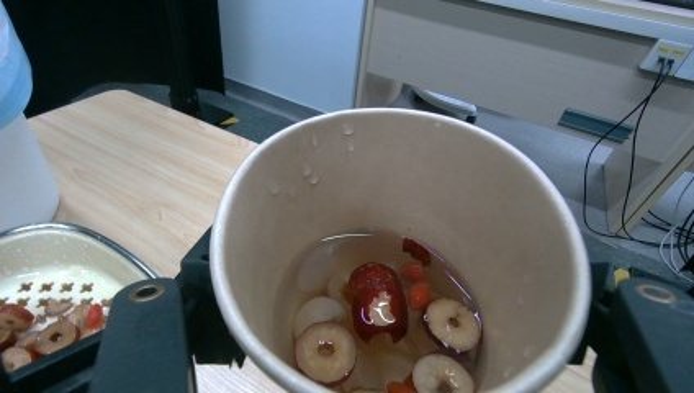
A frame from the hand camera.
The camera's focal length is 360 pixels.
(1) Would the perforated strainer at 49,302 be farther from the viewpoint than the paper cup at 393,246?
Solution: yep
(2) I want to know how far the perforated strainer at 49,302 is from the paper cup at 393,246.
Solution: About 20.4 cm.
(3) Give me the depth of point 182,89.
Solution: About 153.7 cm.
